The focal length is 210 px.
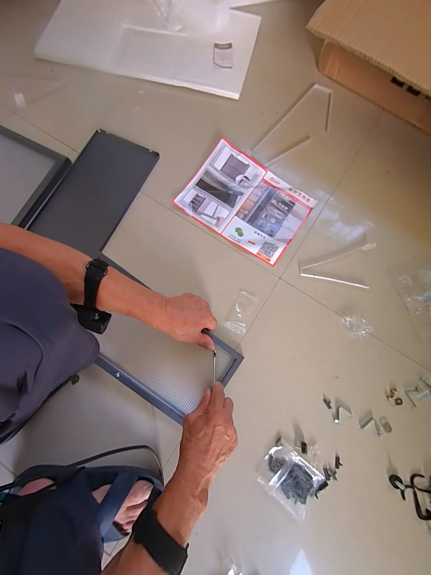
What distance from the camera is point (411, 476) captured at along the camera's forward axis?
398 millimetres

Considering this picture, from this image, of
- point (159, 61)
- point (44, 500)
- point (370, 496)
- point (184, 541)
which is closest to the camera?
point (184, 541)

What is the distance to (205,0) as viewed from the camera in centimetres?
56.3

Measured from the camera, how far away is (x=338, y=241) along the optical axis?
1.599 ft

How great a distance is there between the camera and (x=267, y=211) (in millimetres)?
505

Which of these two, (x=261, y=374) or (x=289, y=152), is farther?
(x=289, y=152)

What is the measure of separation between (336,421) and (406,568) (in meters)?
0.26

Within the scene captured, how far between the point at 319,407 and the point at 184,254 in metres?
0.42

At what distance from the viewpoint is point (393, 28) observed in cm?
39.6

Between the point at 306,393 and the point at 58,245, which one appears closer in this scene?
the point at 58,245

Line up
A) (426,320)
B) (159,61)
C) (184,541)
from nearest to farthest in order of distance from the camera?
1. (184,541)
2. (426,320)
3. (159,61)

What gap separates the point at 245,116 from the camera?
54.8 cm

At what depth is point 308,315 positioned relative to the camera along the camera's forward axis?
0.45m

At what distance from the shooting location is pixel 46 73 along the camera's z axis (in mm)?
571

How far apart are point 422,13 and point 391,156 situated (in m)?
0.23

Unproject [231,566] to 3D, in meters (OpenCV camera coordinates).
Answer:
(0.027, 0.483, 0.368)

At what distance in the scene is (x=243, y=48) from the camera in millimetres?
566

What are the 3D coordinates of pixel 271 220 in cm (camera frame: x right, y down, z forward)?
(13.1, -15.7, 50.0)

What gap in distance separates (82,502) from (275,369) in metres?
0.39

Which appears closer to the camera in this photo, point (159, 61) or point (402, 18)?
point (402, 18)

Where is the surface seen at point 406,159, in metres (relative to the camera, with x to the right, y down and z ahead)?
(0.481, -0.322, 0.533)

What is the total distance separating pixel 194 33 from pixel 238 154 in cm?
43.1

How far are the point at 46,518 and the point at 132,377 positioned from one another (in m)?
0.21
